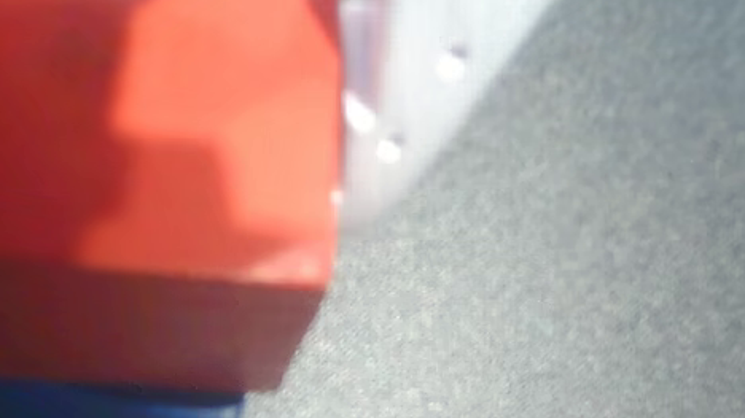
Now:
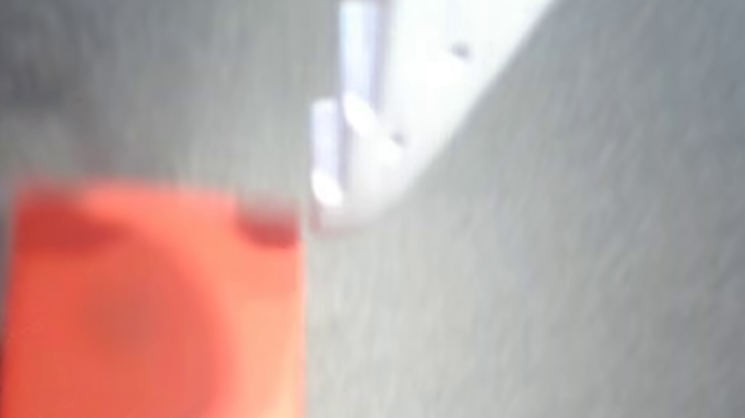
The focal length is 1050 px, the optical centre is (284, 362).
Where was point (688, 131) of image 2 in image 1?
out of view
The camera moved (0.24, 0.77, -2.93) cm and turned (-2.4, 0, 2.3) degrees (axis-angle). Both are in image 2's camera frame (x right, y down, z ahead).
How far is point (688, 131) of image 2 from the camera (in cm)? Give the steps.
Match in image 1: out of view, so can't triangulate
Estimated depth ~ 14.9 cm
